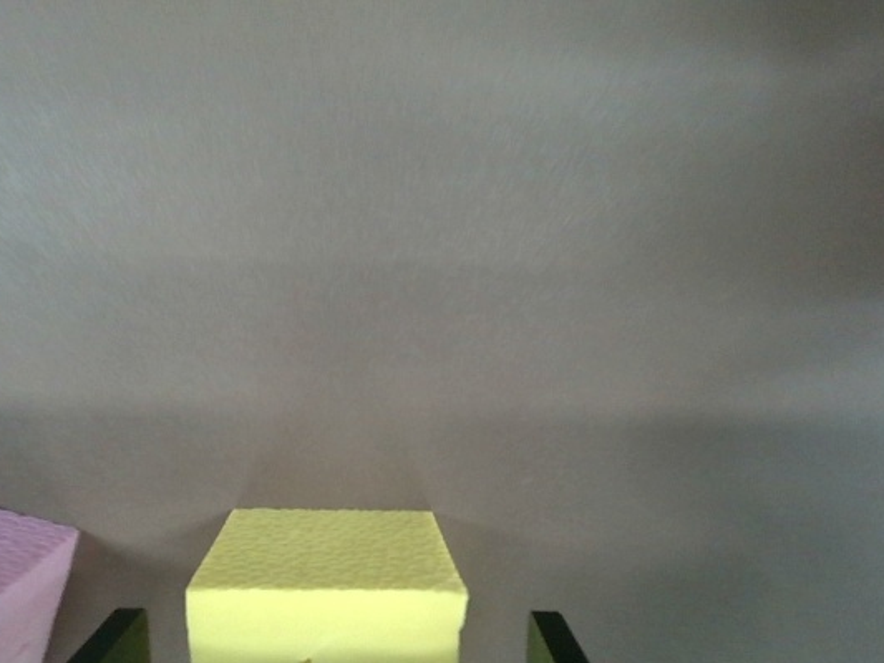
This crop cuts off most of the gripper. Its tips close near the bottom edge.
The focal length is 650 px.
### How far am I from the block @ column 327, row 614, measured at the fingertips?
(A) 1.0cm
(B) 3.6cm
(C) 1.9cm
(B) 3.6cm

